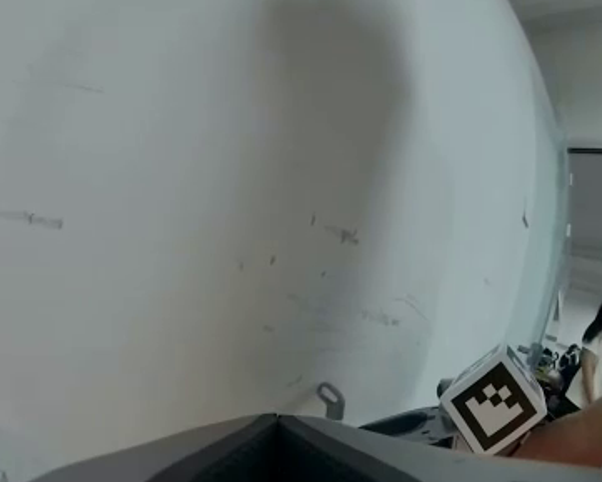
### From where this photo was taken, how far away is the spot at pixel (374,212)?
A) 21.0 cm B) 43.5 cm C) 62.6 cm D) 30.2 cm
D)

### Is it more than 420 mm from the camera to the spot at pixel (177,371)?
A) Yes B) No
B)

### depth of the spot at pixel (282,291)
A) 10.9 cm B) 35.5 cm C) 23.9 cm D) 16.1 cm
C)

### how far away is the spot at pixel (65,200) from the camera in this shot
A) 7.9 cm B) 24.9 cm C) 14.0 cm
C)

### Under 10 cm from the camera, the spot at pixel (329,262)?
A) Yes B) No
B)

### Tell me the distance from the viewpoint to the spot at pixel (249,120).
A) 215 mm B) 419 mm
A)

